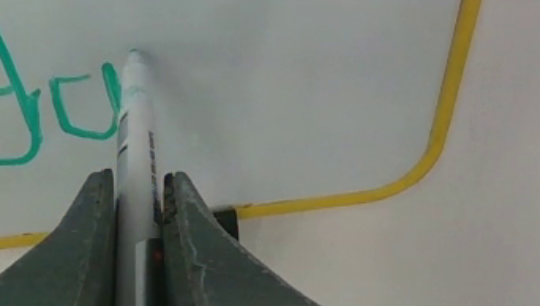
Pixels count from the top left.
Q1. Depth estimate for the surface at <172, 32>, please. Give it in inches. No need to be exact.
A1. 8

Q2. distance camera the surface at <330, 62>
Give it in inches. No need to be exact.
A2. 9

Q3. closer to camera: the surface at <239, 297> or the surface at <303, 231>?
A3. surface at <239, 297>

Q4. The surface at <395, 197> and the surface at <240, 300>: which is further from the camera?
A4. surface at <395, 197>

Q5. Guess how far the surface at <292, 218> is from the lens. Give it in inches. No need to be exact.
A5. 12

